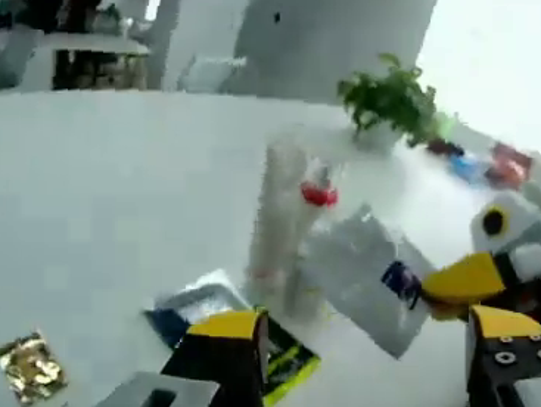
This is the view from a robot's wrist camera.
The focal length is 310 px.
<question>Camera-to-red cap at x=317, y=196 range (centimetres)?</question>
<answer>33.1 cm.</answer>
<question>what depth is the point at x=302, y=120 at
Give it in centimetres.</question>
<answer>118.7 cm.</answer>
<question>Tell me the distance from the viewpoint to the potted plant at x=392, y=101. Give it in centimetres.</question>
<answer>92.3 cm.</answer>
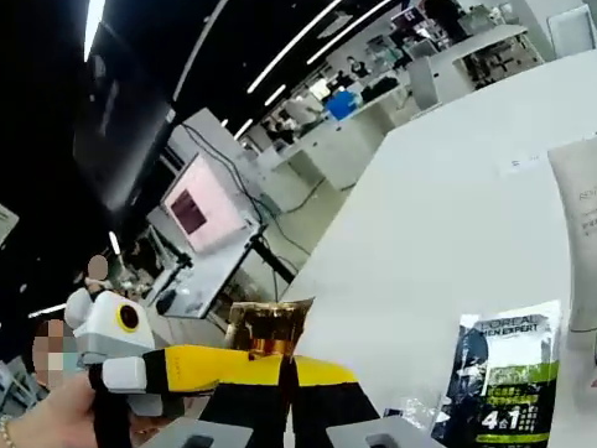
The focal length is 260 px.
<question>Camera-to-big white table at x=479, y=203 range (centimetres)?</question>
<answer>35.1 cm.</answer>
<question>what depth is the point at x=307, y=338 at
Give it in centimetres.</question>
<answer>40.3 cm.</answer>
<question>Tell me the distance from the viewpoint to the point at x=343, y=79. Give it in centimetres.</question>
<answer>508.6 cm.</answer>
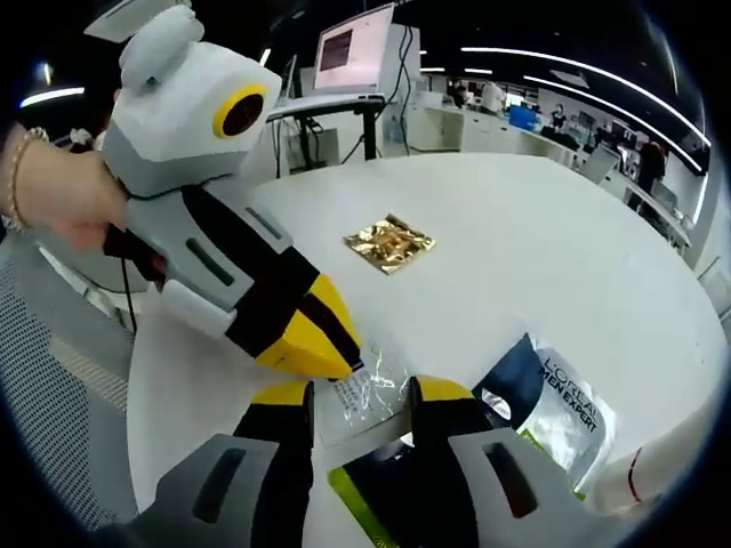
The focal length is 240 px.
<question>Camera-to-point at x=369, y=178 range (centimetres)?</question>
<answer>35.9 cm.</answer>
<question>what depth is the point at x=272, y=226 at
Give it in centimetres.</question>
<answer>13.0 cm.</answer>
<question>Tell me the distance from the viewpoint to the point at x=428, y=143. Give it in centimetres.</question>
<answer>311.9 cm.</answer>
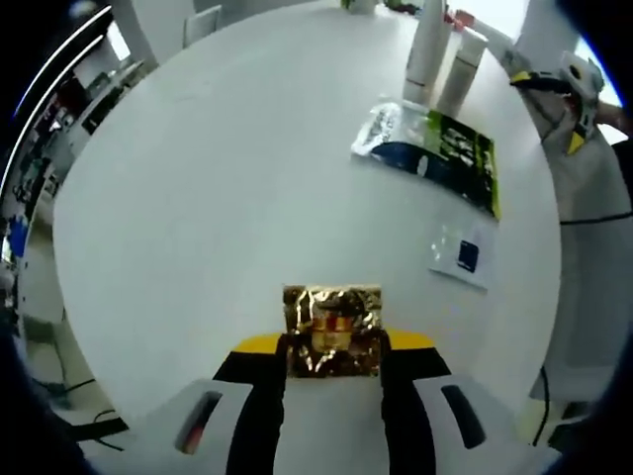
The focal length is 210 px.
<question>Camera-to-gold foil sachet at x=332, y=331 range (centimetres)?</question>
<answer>11.2 cm.</answer>
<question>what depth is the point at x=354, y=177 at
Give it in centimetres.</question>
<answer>16.9 cm.</answer>
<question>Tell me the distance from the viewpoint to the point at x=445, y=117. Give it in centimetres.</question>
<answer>18.9 cm.</answer>
